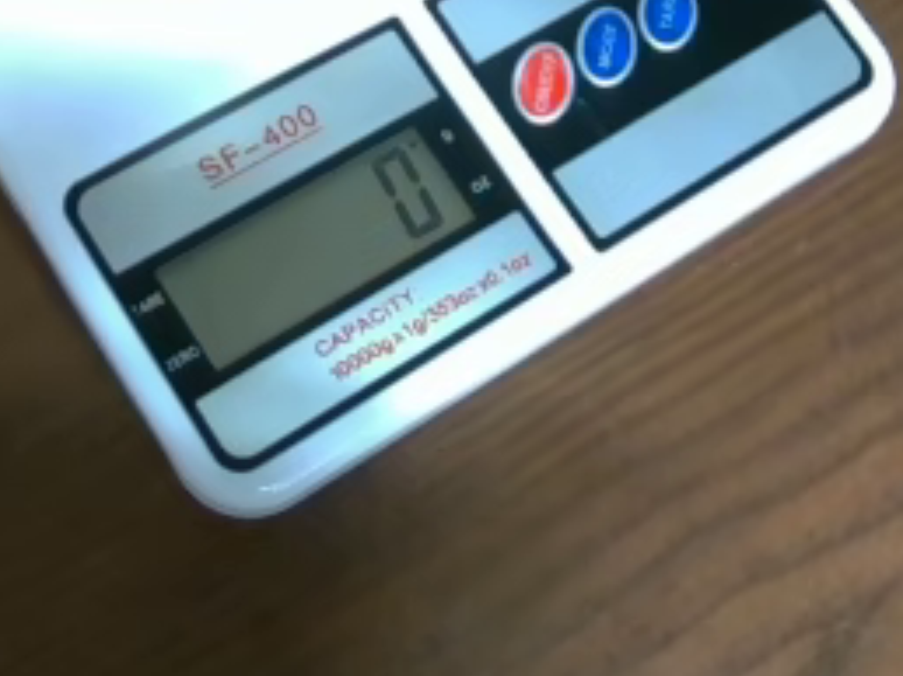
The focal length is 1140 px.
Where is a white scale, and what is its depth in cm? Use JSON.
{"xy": [355, 145], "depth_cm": 19.5}
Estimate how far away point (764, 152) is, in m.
0.204
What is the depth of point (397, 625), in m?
0.186
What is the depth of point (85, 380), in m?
0.198
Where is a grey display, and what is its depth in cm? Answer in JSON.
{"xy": [365, 215], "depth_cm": 19.2}
